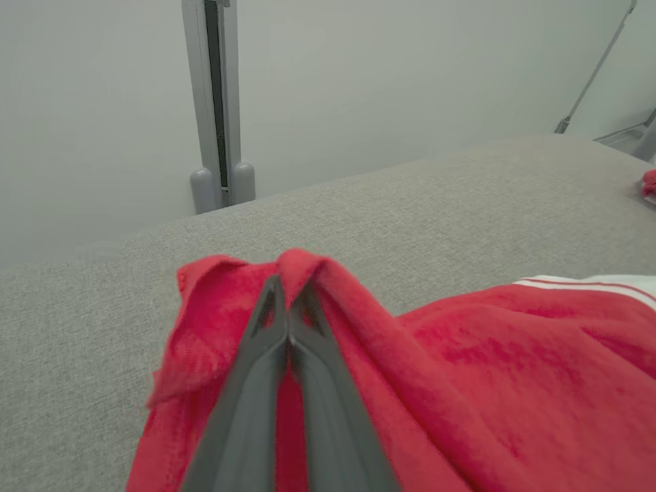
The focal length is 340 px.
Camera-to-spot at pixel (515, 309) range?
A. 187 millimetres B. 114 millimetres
A.
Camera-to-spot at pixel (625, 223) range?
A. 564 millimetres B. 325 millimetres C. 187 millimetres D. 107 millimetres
B.
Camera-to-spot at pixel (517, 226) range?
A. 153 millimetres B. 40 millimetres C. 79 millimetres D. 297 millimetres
D.
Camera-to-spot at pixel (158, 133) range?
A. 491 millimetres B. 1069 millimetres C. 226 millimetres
A.
